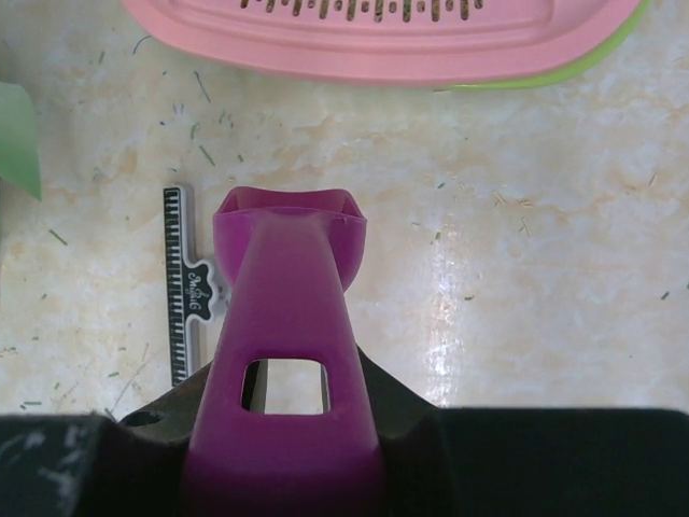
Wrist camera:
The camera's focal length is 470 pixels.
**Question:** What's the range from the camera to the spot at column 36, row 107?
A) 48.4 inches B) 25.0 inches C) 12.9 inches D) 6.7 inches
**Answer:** C

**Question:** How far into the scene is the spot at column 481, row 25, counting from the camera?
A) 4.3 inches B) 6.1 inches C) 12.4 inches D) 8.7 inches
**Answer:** D

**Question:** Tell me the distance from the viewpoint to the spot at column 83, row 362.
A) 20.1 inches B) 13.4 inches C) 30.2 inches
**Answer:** B

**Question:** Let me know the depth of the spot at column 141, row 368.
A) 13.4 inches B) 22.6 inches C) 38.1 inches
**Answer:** A

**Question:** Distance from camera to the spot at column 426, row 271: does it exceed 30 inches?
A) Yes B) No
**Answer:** B

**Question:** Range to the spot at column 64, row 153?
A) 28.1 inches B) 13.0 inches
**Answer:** B

